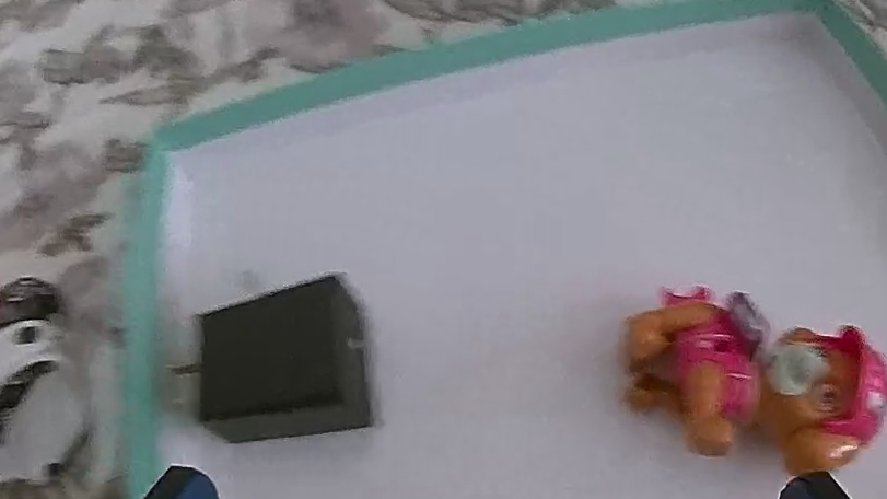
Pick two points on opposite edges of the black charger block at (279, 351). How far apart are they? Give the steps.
Real size ≈ 4.5 cm
Endpoints: (272, 291), (290, 438)
Apparent size = √((290 − 272)² + (438 − 291)²) = 148 px
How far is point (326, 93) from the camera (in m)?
0.249
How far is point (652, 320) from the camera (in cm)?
18.7
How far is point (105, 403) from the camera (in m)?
0.220
